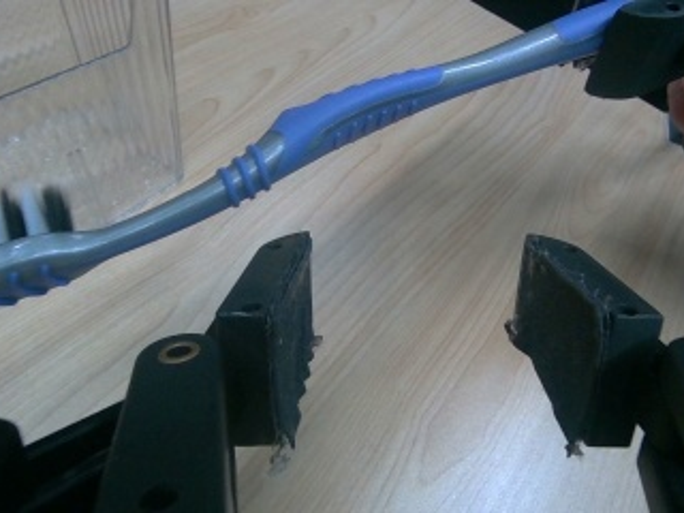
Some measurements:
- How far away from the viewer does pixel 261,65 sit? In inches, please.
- About 12.6 in from the camera.
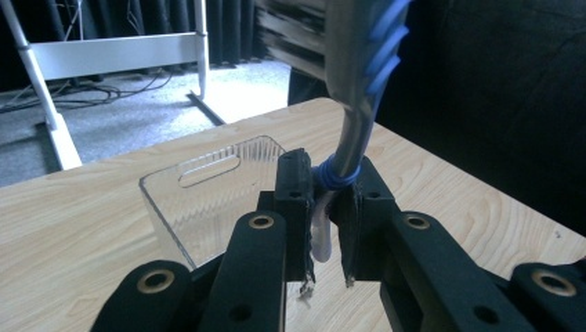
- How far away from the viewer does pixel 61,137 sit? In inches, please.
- About 50.8 in from the camera.
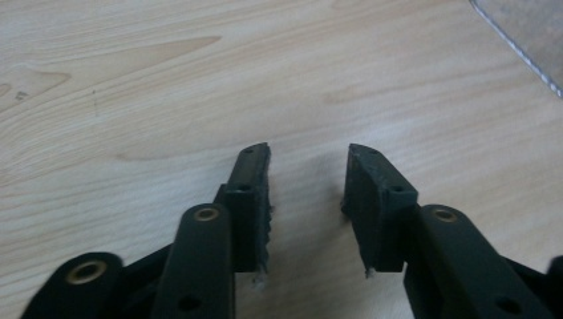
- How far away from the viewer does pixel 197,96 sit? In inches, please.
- About 5.1 in from the camera.
